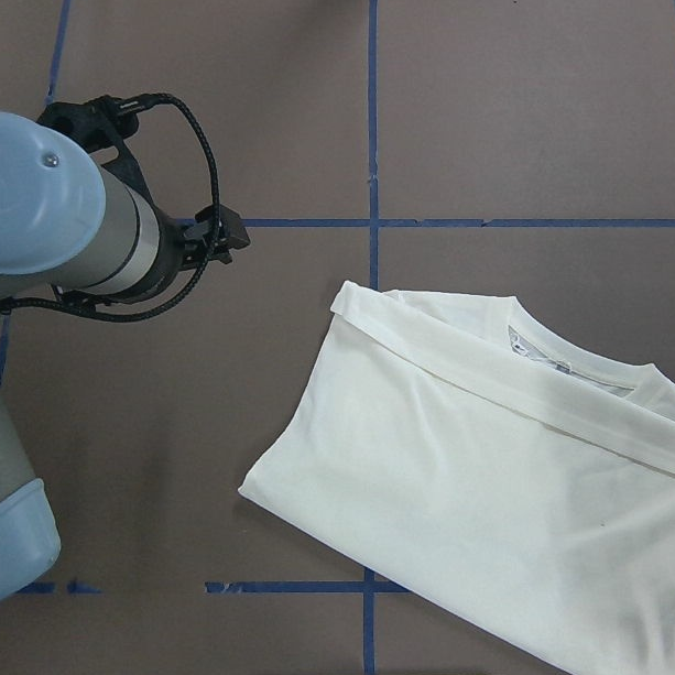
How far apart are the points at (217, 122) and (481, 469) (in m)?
0.522
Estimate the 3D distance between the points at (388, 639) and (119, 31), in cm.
79.9
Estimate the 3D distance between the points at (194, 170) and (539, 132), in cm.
42.1
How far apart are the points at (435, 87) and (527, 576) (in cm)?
59.1
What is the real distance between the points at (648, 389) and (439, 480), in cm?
24.5
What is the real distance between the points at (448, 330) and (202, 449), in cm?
29.0
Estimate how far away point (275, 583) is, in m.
0.759
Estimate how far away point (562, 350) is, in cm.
84.3
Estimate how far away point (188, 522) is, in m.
0.780
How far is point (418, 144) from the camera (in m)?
0.937
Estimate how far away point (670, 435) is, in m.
0.797
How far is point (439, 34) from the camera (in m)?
0.996
